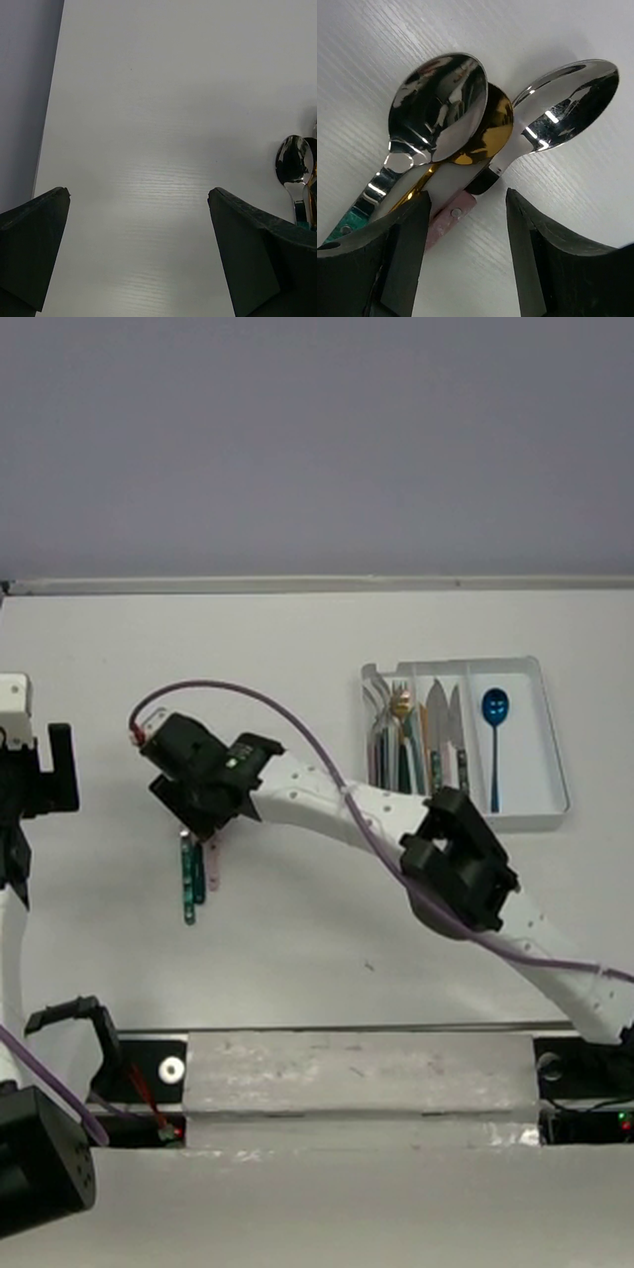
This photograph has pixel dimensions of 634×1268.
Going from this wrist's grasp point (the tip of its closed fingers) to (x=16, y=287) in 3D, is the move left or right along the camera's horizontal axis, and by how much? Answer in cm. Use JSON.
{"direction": "left", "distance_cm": 3.9}

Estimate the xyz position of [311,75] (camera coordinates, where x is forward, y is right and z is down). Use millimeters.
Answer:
(330, 191, -104)

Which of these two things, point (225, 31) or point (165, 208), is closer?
point (165, 208)

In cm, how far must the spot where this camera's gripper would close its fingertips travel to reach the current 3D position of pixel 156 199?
17.2

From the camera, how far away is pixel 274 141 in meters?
0.319

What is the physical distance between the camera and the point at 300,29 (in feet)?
1.128

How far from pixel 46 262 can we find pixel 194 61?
1.021ft

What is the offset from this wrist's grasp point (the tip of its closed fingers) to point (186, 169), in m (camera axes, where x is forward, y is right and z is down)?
(0.173, 0.047, -0.005)

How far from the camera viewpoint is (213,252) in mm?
299

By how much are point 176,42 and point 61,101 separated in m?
0.179

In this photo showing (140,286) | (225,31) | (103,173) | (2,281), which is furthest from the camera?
(225,31)

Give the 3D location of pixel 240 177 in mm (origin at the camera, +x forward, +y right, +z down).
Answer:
(314, 98, 23)

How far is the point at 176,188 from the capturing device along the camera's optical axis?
0.318 m

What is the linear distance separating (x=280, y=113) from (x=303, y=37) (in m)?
0.110

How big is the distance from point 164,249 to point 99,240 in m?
0.079

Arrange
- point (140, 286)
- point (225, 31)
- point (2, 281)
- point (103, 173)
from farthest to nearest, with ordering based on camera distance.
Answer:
point (225, 31) > point (103, 173) > point (140, 286) > point (2, 281)

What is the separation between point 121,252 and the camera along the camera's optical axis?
1.009ft

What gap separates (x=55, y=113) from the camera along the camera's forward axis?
13.83 inches

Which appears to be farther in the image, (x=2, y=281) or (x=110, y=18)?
(x=110, y=18)

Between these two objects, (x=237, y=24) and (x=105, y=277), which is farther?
(x=237, y=24)

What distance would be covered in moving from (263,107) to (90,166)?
0.764ft

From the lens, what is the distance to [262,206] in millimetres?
305

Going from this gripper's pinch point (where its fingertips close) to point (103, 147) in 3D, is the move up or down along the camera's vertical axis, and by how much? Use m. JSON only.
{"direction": "up", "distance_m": 0.033}

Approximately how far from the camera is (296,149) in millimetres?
291

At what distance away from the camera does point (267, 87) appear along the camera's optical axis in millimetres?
333

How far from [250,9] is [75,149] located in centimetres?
30.3

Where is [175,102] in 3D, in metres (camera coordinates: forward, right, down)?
(0.341, 0.022, -0.073)
